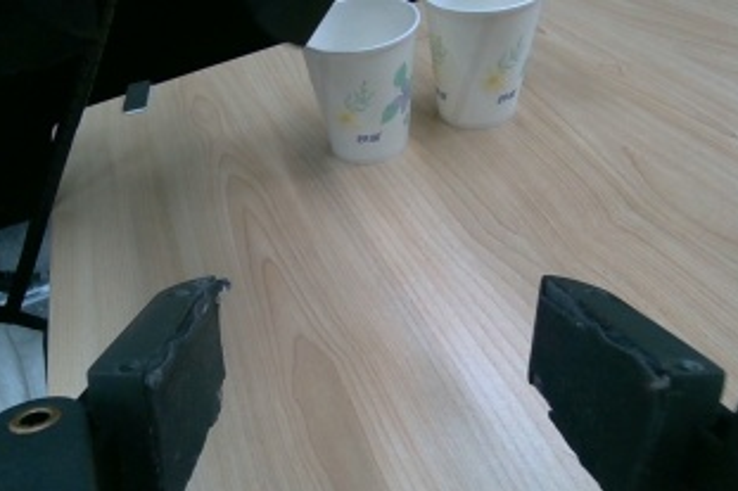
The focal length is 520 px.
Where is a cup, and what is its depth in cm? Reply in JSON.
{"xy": [364, 134], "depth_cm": 31.7}
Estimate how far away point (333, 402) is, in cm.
22.7
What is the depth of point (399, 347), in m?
0.24
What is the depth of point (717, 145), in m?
0.30
